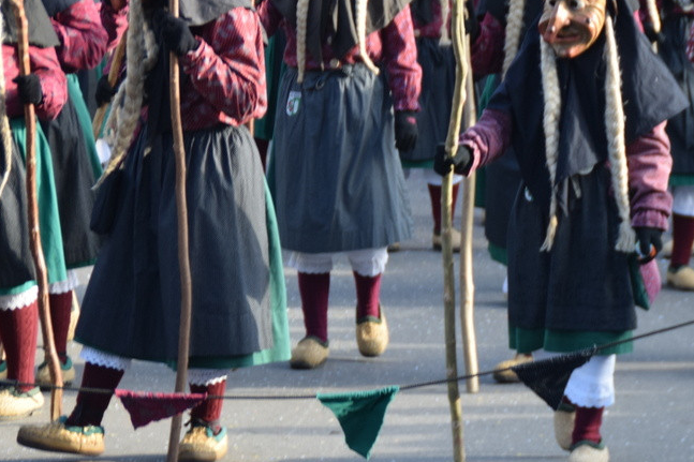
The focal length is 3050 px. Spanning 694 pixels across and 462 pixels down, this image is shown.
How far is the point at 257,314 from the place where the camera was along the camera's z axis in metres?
9.94

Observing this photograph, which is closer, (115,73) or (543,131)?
(543,131)

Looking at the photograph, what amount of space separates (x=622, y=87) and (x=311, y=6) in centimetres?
304

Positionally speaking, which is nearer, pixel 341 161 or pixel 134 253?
pixel 134 253

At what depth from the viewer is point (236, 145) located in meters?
10.0

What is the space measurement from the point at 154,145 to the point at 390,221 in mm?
2973

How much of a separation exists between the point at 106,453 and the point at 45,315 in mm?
528

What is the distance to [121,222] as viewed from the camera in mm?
10024

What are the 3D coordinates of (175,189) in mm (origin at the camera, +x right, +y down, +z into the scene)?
(-544, -132, 9657)

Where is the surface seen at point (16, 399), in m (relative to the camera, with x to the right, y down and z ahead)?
(-1.22, 0.62, 11.30)

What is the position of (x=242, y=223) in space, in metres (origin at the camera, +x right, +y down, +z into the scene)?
(-0.34, -0.02, 9.96)

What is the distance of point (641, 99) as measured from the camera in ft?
31.9

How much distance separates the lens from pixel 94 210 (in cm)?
1012

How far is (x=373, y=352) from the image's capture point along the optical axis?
508 inches

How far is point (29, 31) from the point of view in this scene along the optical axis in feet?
35.5

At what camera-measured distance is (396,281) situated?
51.4 ft

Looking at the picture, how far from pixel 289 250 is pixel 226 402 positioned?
4.10 feet

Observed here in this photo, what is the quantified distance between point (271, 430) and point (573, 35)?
211cm

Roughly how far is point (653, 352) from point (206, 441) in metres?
3.29

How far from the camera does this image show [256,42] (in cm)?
990

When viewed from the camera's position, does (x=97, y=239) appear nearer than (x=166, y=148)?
No
